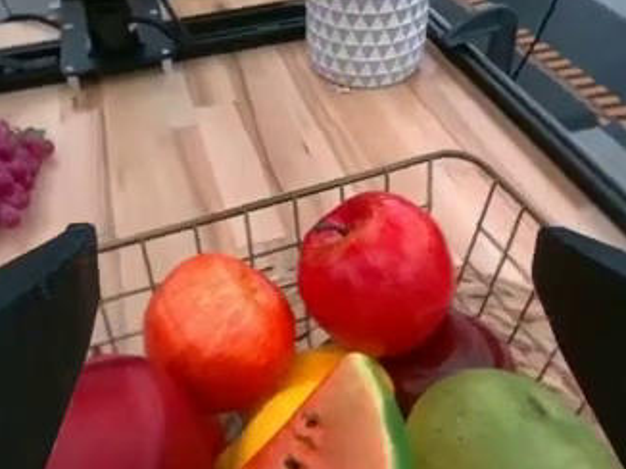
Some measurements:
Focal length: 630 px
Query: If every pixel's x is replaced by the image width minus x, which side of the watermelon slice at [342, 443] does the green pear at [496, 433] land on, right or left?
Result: Left.
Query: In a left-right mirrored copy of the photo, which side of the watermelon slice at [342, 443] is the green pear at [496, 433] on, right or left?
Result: Left.
